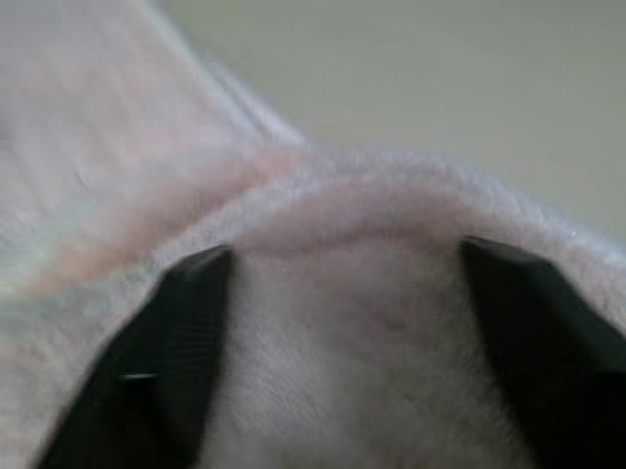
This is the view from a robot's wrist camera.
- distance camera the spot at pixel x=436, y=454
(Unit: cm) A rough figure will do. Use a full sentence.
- The spot at pixel x=436, y=454 lies at roughly 7 cm from the camera.
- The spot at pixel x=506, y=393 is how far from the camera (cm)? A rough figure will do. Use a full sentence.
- The camera is separated from the spot at pixel x=506, y=393 by 7 cm.
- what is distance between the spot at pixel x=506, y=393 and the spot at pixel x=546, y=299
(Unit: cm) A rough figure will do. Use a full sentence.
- The spot at pixel x=506, y=393 and the spot at pixel x=546, y=299 are 2 cm apart.
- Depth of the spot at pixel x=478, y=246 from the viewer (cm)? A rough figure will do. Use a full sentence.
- In camera coordinates, the spot at pixel x=478, y=246 has a depth of 9 cm.
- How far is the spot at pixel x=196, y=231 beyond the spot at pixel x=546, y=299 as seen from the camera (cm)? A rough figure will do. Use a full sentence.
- The spot at pixel x=196, y=231 sits deeper in the scene than the spot at pixel x=546, y=299, by 4 cm.
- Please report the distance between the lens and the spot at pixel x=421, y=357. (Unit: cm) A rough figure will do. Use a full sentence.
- The camera sees the spot at pixel x=421, y=357 at a depth of 9 cm.
